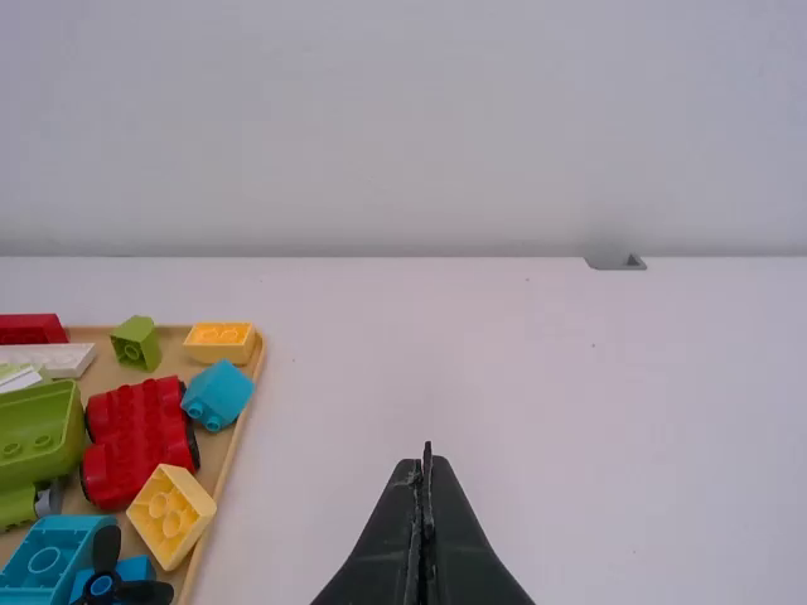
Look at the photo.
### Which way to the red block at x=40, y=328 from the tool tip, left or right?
left

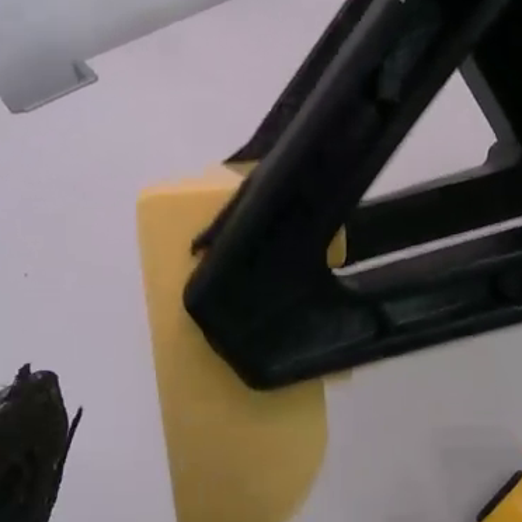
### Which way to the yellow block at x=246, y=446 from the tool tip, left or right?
left

